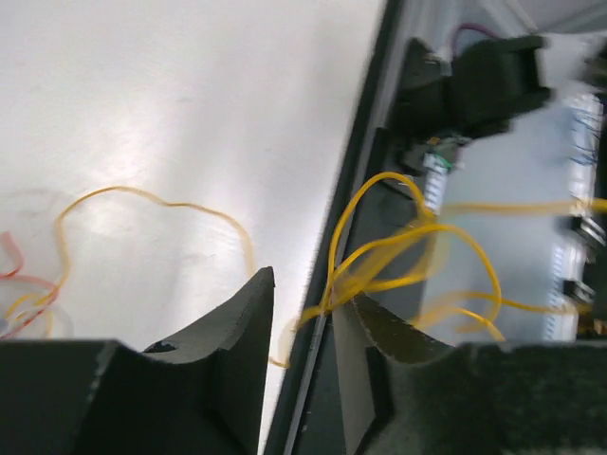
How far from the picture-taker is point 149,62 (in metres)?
0.293

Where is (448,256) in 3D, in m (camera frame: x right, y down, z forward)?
(0.190, 0.031, 0.495)

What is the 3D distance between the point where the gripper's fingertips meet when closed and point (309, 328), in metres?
0.238

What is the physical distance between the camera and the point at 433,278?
1.562 feet

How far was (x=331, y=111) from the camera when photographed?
396 mm

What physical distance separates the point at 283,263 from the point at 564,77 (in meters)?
0.309

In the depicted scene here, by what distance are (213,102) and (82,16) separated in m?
0.108

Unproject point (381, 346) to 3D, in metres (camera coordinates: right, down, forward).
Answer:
(0.015, 0.022, 0.072)

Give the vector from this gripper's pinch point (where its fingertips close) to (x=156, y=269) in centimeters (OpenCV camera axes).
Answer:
(-11.6, 1.1, 14.3)

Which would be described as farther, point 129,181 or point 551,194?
point 551,194

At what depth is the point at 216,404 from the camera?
0.060 meters

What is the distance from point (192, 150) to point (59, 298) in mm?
148

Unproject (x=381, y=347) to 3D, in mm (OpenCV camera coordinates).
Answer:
(15, 22, 71)

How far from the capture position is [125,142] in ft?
0.925

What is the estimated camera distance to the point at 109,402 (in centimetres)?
3.5

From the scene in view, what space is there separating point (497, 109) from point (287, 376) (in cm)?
32.0

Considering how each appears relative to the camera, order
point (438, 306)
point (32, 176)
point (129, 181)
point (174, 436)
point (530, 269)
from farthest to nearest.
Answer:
point (530, 269) > point (438, 306) > point (129, 181) > point (32, 176) > point (174, 436)

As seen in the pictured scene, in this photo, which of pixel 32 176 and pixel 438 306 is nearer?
pixel 32 176

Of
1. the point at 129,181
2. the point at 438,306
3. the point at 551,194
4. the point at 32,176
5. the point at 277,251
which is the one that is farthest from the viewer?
the point at 551,194

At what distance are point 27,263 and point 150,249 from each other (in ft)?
0.258

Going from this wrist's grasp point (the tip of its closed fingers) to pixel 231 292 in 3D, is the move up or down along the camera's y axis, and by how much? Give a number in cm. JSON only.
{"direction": "down", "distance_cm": 3.5}

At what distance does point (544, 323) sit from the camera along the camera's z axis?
645 mm

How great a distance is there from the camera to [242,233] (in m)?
0.334

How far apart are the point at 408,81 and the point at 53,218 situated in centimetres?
40.2

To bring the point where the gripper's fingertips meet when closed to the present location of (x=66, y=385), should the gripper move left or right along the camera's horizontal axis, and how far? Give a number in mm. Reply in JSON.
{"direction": "left", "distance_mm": 19}

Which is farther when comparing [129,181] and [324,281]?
[324,281]

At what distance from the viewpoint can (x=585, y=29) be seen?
0.608 metres
